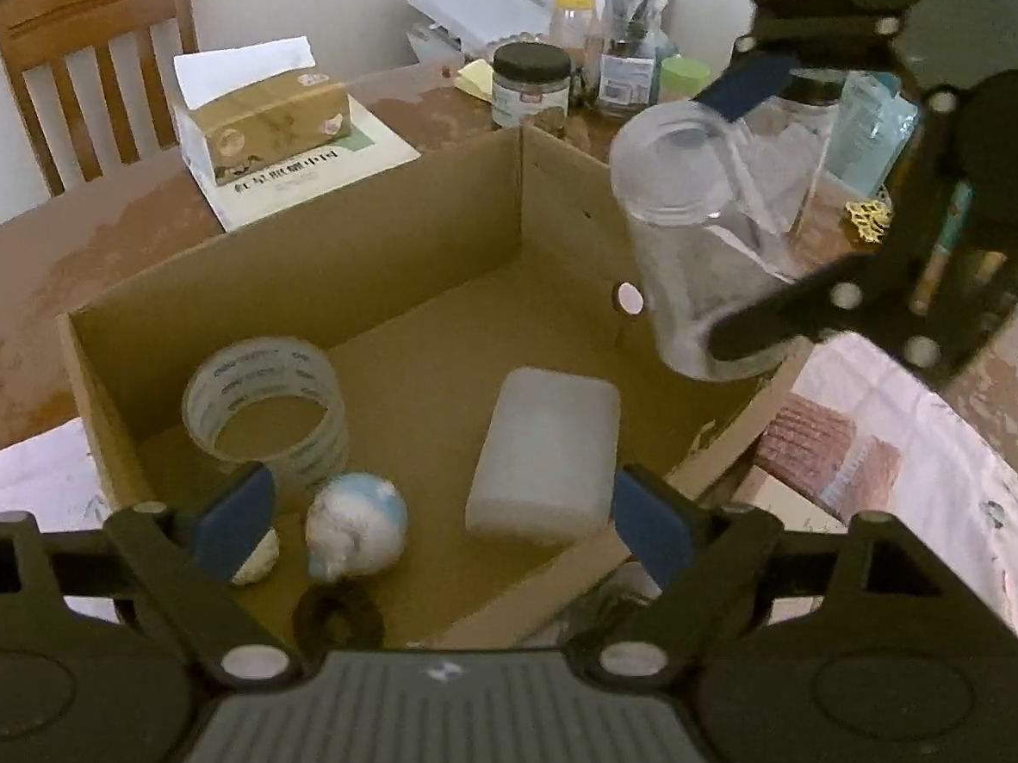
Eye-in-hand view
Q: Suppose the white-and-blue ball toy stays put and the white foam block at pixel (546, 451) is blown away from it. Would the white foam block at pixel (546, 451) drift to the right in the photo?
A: yes
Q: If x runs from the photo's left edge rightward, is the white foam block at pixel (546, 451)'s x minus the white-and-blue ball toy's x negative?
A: no
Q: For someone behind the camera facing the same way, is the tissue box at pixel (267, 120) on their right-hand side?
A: no
